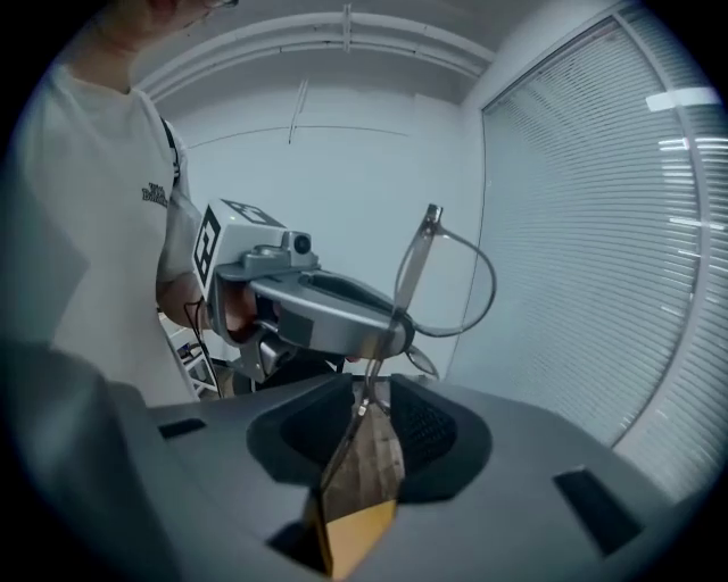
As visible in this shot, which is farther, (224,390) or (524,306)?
(224,390)

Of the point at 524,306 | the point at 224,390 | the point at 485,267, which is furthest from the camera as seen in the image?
the point at 224,390

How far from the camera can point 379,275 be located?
122.2 cm

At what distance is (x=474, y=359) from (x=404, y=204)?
44.93 inches

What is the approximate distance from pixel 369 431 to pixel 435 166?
1956mm

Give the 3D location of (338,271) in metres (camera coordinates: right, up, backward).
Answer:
(-0.209, 0.125, -1.207)

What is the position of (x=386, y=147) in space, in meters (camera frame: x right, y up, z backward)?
(0.131, 1.008, -1.015)

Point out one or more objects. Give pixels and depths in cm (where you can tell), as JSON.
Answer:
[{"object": "lens", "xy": [460, 284], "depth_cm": 122.3}, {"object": "glasses", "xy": [380, 364]}]

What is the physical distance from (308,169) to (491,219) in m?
1.243

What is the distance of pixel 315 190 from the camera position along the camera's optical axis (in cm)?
107.0

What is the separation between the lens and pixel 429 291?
4.115 ft

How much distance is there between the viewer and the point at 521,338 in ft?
2.079

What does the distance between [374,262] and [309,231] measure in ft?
1.660

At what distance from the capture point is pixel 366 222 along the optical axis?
1.135 m

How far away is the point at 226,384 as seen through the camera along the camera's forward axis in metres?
1.062

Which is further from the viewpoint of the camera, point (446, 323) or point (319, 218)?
point (446, 323)

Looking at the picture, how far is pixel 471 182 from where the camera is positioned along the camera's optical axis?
983mm

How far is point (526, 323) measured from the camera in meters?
0.620
